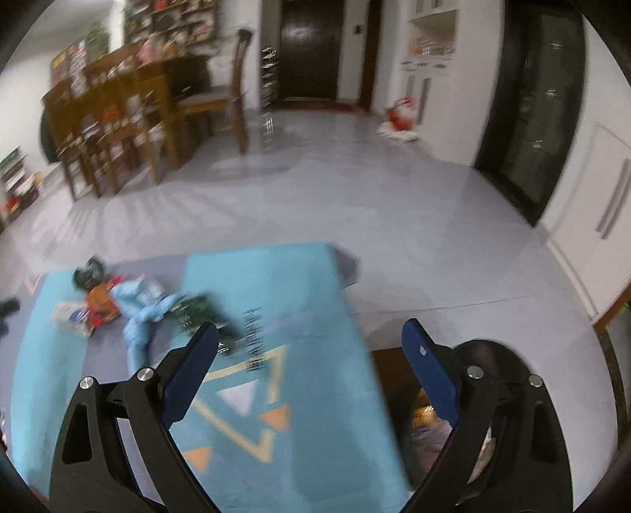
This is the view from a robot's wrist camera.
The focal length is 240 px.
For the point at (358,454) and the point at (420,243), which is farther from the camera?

The point at (420,243)

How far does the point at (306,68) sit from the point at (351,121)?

1.80 m

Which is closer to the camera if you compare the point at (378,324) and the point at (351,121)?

The point at (378,324)

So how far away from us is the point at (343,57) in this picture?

3.04 m

